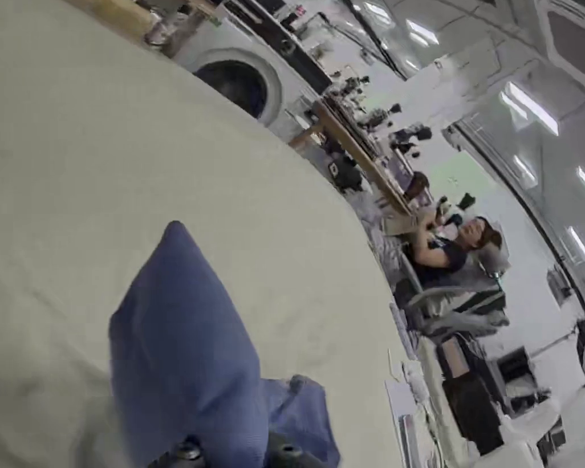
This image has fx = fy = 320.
Which is the far one, the surface at (301, 125) or the surface at (7, 211)?

the surface at (301, 125)

depth from camera for the surface at (326, 80)
I need it in feet. No need to be exact.

4 feet

How far is the surface at (418, 328) from me, looking through this camera? I need it in feet. No need to be exact.

7 feet

The surface at (301, 125) to the surface at (418, 328), how far? I need it in feet. No need to be exact.

5 feet

In terms of distance from the camera, does the surface at (84, 101) exceed the surface at (377, 334)?

nope

I'm checking: the surface at (303, 90) further than 2 feet from the camera?

yep

